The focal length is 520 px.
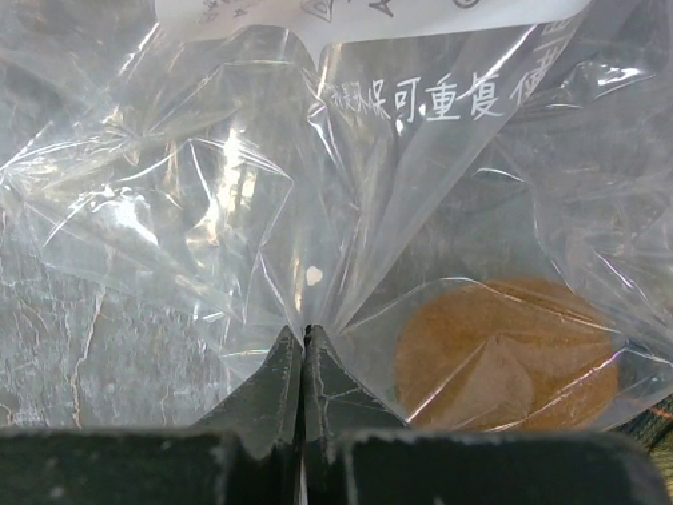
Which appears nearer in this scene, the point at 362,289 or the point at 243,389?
the point at 243,389

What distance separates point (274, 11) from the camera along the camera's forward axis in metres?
0.172

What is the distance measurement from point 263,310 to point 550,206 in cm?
11.1

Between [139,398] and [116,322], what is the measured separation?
3.2 cm

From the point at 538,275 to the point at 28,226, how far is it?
0.621ft

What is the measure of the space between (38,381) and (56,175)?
0.082 meters

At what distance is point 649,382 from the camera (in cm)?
18.6

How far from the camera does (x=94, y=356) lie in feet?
0.647

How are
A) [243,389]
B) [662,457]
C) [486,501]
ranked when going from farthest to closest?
[662,457]
[243,389]
[486,501]

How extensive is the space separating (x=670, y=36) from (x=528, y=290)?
3.79 inches

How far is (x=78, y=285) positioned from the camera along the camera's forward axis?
0.192 meters

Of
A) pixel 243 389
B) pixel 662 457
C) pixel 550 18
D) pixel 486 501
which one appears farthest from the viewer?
pixel 662 457

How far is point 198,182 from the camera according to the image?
0.189m

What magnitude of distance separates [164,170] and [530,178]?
132 mm

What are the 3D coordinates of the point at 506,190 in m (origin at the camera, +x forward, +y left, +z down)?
(0.191, -0.061, -0.022)

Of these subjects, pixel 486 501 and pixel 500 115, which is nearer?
pixel 486 501

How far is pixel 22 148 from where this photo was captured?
7.23 inches

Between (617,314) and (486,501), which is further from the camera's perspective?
(617,314)

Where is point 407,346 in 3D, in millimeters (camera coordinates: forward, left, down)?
(188, -25, 34)

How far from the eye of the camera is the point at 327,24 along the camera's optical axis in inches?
6.90

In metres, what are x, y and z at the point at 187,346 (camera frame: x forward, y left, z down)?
(0.197, 0.058, 0.036)

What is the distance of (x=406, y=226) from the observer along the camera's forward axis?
0.191 metres

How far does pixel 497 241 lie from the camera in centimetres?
19.3
